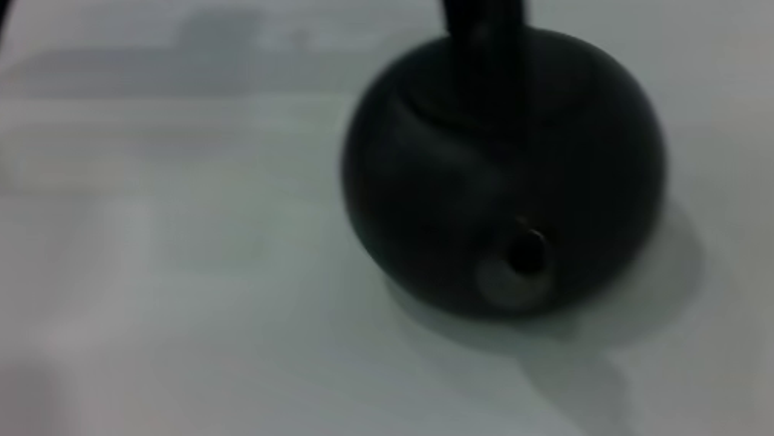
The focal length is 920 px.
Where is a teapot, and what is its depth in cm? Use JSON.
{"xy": [504, 152], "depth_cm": 32.0}
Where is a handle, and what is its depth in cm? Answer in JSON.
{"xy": [484, 89], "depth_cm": 31.5}
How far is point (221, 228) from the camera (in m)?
0.44
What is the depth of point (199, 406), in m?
0.36
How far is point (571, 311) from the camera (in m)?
0.38
